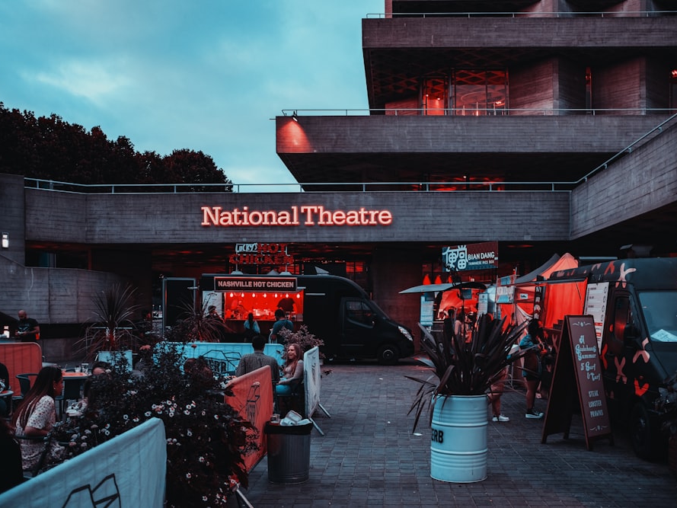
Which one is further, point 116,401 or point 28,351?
point 28,351

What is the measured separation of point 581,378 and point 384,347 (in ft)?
42.6

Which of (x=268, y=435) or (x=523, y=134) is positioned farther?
(x=523, y=134)

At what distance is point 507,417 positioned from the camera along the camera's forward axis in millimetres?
11750

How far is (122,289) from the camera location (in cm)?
2958

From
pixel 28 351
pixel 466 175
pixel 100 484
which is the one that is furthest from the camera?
pixel 466 175

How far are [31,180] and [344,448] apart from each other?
21.3 meters

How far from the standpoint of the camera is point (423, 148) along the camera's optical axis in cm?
2974

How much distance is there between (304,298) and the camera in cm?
2206

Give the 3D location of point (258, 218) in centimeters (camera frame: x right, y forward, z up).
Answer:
(-330, 2736, 148)

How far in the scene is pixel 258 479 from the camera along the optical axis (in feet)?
25.5

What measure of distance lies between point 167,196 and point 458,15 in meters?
17.5

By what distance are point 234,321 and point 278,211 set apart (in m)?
6.35

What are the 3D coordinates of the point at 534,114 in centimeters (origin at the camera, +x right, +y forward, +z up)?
(934, 3179, 663)

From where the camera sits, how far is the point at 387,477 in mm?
7924

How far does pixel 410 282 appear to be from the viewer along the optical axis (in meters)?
29.4

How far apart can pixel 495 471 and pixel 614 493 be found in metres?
1.46

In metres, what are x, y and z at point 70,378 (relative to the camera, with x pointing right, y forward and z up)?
(-4.29, 10.56, -2.00)

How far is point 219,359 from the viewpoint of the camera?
14248mm

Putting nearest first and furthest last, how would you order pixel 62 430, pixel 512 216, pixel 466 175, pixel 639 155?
pixel 62 430
pixel 639 155
pixel 512 216
pixel 466 175

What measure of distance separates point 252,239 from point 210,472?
22529 millimetres

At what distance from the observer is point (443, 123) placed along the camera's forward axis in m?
29.8

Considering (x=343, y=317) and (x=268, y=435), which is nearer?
(x=268, y=435)
